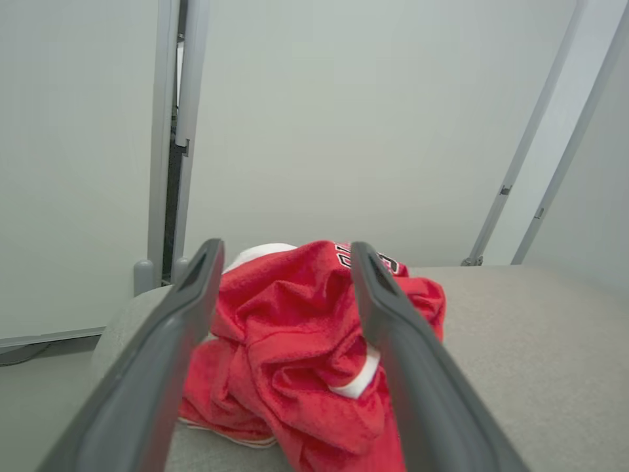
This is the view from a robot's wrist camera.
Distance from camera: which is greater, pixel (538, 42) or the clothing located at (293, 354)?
Pixel (538, 42) is the farther one.
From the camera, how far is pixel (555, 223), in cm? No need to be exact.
Pixel (555, 223) sits about 101 cm away.
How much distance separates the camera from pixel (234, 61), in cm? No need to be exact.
The camera is 56 cm from pixel (234, 61).
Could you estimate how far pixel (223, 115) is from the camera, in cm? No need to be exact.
It's roughly 59 cm from the lens.
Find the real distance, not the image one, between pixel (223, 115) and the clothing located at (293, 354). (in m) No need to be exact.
Approximately 0.53 m.
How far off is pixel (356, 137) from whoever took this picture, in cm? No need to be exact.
Estimated at 77 cm.
